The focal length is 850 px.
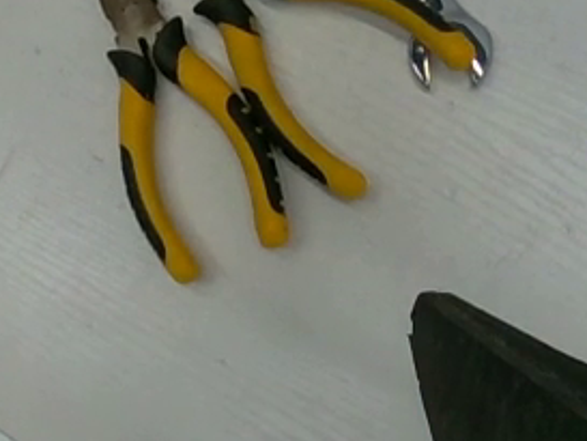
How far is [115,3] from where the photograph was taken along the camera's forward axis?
0.325 metres

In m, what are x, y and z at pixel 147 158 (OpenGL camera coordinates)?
(-0.056, 0.024, -0.319)

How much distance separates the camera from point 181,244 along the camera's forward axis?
12.46 inches

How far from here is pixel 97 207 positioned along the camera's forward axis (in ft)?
1.088

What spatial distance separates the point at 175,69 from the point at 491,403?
0.226 m

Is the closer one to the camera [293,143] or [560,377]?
[560,377]

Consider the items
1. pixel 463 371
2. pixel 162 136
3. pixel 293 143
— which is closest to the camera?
pixel 463 371

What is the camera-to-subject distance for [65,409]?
12.94 inches

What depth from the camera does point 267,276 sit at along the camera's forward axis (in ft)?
1.052

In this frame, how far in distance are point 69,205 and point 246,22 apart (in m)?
0.101

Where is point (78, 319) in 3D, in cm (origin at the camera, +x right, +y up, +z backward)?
(-8.6, -3.9, -33.0)

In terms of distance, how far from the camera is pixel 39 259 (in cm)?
33.4

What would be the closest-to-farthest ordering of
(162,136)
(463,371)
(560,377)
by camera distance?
(560,377)
(463,371)
(162,136)

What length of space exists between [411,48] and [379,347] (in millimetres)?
109

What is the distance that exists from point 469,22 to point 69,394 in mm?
207

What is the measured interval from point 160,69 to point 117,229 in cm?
6.5

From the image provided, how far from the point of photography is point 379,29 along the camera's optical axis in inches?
12.61

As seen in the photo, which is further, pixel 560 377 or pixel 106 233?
pixel 106 233

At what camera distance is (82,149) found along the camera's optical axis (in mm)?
334

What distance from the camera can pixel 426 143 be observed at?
1.035 ft

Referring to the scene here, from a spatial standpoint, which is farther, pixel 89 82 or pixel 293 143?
pixel 89 82

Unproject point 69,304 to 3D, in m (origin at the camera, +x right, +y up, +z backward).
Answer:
(-0.089, -0.034, -0.331)

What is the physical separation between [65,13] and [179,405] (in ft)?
0.541
